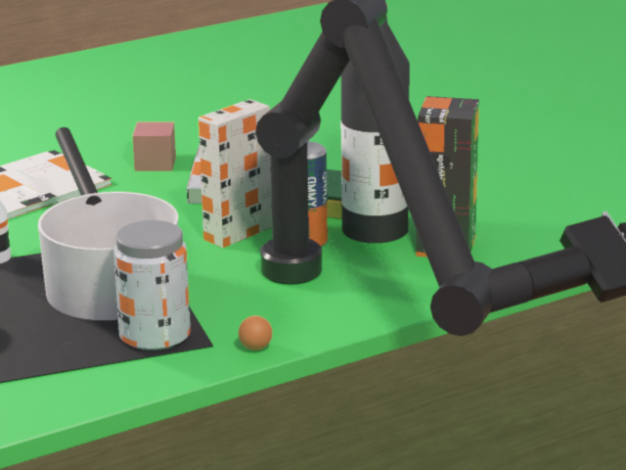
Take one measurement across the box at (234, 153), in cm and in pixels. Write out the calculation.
Actual span ≈ 17.9 cm
Edge pixels: (233, 105), (237, 241)
Span in the image = √((237 − 233)² + (241 − 105)²) = 136 px
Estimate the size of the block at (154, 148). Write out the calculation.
Actual span ≈ 7.2 cm
Edge pixels: (154, 121), (154, 170)
Span in the image = 170 − 121 = 49 px
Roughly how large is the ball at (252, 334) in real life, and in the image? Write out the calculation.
Actual span ≈ 3.7 cm
Edge pixels: (243, 344), (266, 321)
Span in the image = √((266 − 243)² + (344 − 321)²) = 33 px
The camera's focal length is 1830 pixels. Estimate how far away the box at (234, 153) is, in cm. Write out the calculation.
Distance = focal length × actual span / span in the image = 1830 × 17.9 / 136 = 240.9 cm
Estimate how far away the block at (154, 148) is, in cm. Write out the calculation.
Distance = focal length × actual span / span in the image = 1830 × 7.2 / 49 = 268.9 cm
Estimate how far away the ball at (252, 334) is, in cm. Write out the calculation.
Distance = focal length × actual span / span in the image = 1830 × 3.7 / 33 = 205.2 cm
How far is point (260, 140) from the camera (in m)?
2.22
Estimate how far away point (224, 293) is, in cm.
226.5
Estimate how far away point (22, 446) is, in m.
1.96
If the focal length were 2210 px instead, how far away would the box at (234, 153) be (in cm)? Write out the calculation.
Distance = focal length × actual span / span in the image = 2210 × 17.9 / 136 = 290.9 cm
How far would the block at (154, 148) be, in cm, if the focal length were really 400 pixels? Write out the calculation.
Distance = focal length × actual span / span in the image = 400 × 7.2 / 49 = 58.8 cm
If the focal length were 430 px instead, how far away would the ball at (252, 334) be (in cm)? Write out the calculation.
Distance = focal length × actual span / span in the image = 430 × 3.7 / 33 = 48.2 cm
